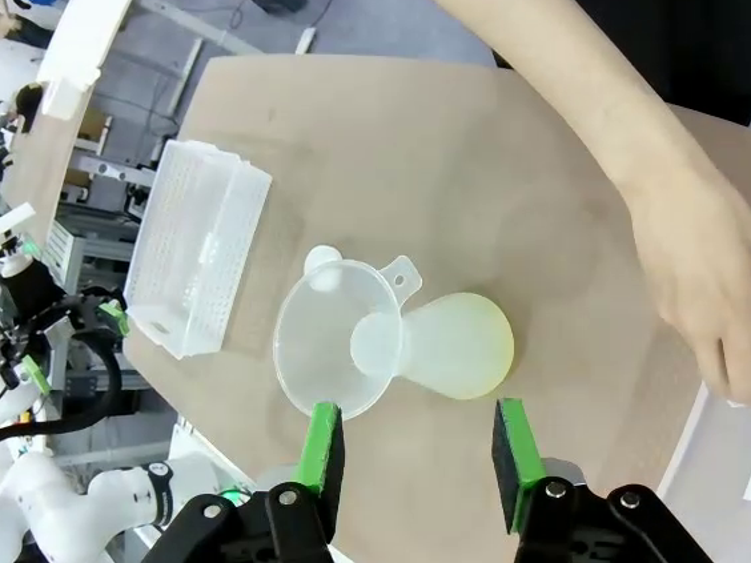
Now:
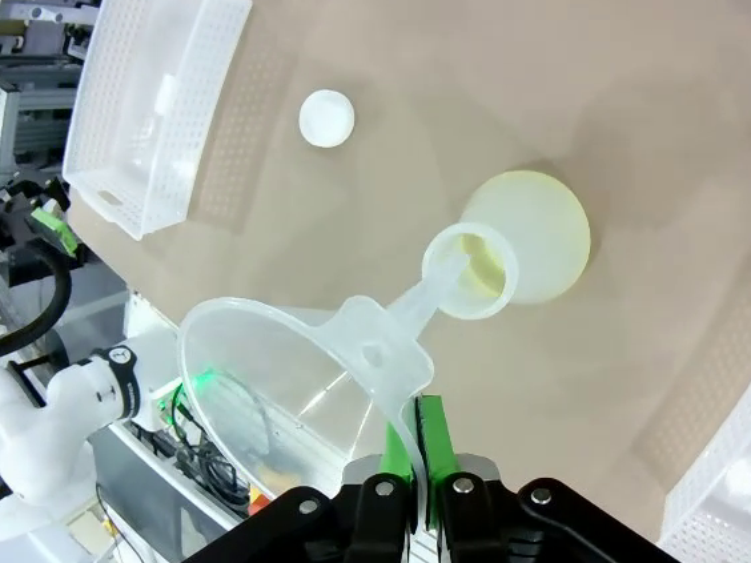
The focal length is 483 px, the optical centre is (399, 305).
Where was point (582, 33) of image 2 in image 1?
[502, 181]
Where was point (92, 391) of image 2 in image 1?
[130, 492]
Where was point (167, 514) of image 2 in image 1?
out of view
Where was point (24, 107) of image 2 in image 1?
[88, 252]
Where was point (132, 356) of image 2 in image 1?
[169, 470]
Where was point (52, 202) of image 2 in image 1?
[115, 301]
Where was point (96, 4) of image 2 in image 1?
[154, 168]
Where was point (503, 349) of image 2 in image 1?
[460, 442]
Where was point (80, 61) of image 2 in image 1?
[138, 219]
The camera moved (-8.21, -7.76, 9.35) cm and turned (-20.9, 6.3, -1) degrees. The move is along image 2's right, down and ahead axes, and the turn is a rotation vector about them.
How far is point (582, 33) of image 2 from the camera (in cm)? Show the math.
In image 1: (502, 181)
Lens distortion: too large to triangulate
Depth: about 31.6 cm
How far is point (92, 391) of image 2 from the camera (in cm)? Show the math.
In image 1: (130, 492)
Lens distortion: too large to triangulate
Depth: about 61.6 cm
